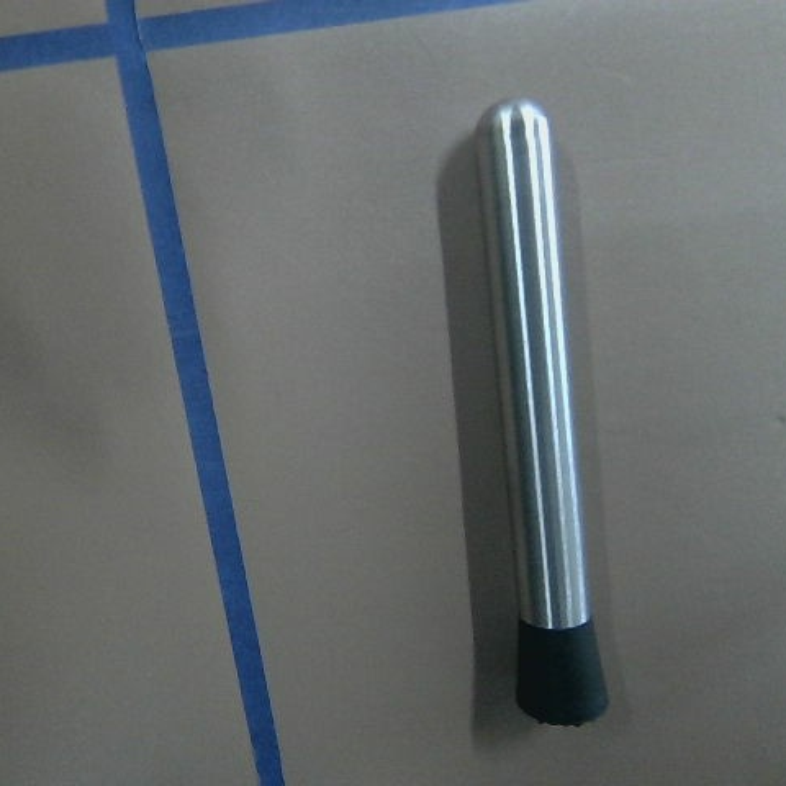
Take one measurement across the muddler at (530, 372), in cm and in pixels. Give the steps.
Real size ~ 20.8 cm
Opposite edges: (504, 103), (565, 724)
Size in pixels = sqrt((565 - 504)**2 + (724 - 103)**2) = 624 px
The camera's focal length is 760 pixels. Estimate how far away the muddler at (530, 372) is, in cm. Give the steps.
Distance = focal length * real size / size in pixels = 760 * 20.8 / 624 = 25.3 cm
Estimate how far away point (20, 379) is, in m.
0.251
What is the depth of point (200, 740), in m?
0.280
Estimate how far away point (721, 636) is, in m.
0.292
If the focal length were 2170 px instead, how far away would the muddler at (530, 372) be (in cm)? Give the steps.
Distance = focal length * real size / size in pixels = 2170 * 20.8 / 624 = 72.3 cm
